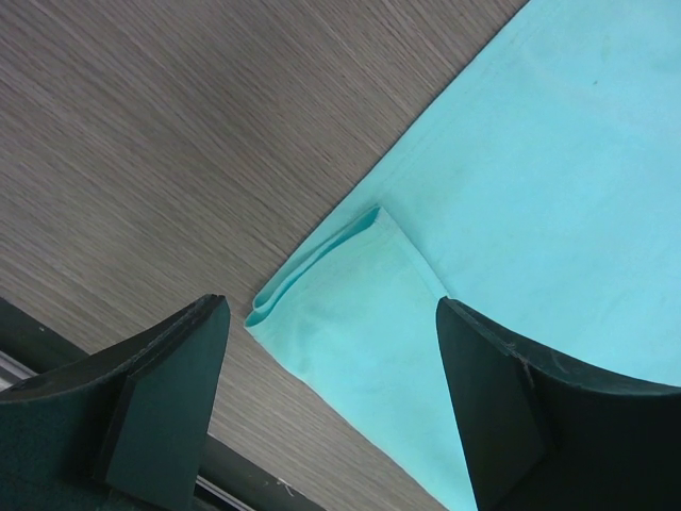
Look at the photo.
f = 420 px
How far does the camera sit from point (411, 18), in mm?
Roughly 236 mm from the viewpoint.
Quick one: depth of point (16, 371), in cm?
It's 24 cm away.
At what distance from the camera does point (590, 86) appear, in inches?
It's roughly 10 in from the lens.
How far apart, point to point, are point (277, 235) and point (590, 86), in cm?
That's roughly 22 cm.
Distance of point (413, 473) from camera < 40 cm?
yes
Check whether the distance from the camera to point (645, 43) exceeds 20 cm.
yes
